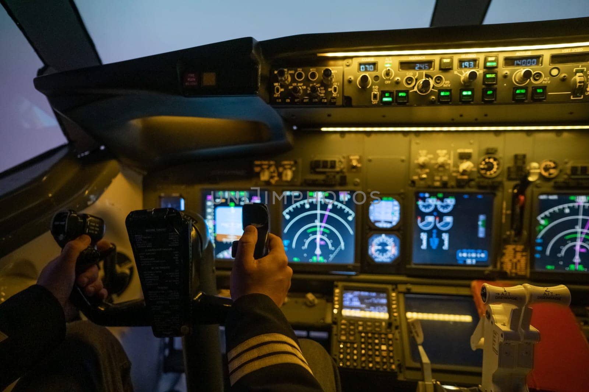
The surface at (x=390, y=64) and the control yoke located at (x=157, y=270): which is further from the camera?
The surface at (x=390, y=64)
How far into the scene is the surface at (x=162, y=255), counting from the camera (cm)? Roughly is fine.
62 cm
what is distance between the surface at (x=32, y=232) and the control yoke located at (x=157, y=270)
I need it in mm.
496 mm
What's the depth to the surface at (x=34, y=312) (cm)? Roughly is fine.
61 cm
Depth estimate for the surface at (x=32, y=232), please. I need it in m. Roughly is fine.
0.91 m
